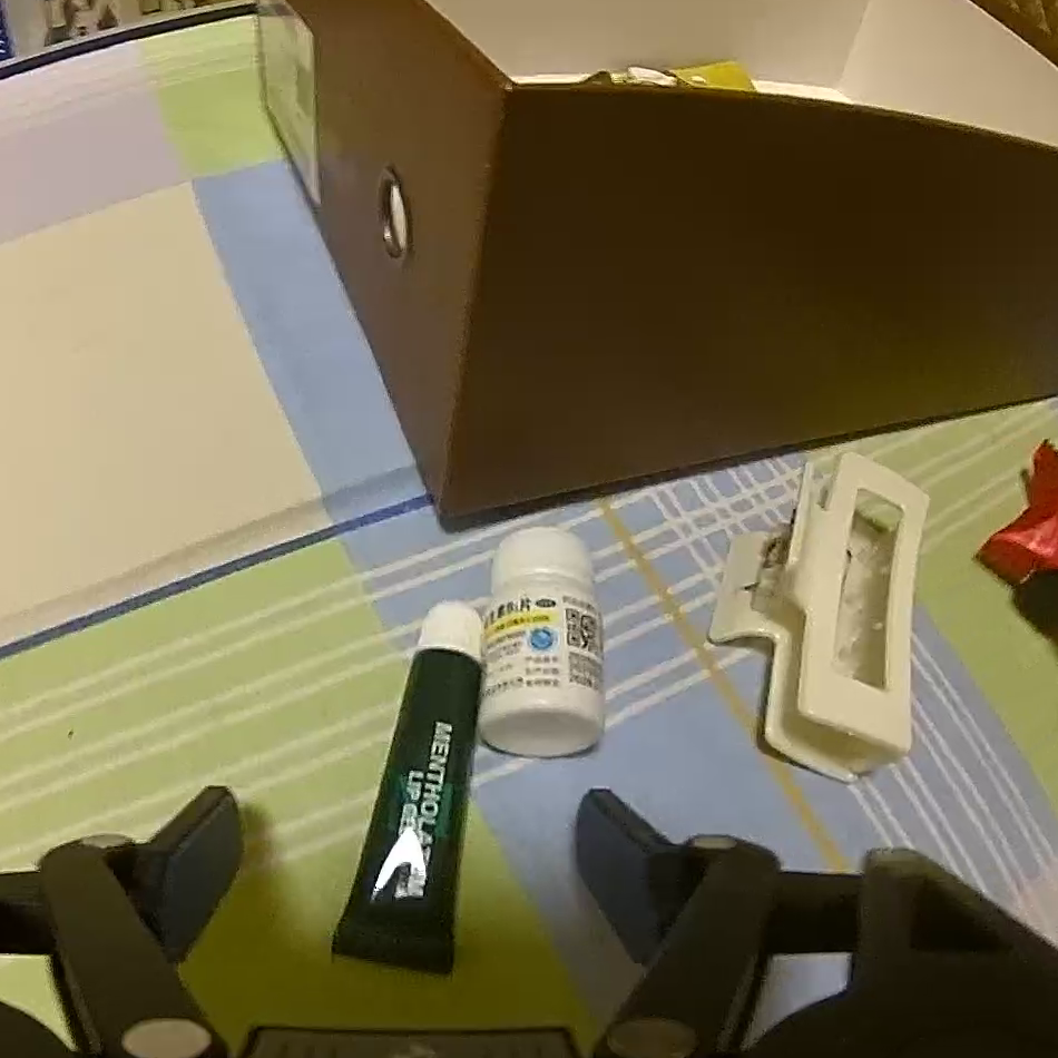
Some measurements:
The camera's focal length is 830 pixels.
**Question:** right or left: where does the brown box located at <763, 263> have to go to get to the lip balm tube?
**Answer:** Left.

**Question:** In terms of width, is the white pill bottle larger than 6.3 centimetres?
**Answer:** No.

**Question:** The brown box located at <763, 263> stays put; if you carried the white pill bottle there, would you move it right or left across the image?
**Answer:** Right.

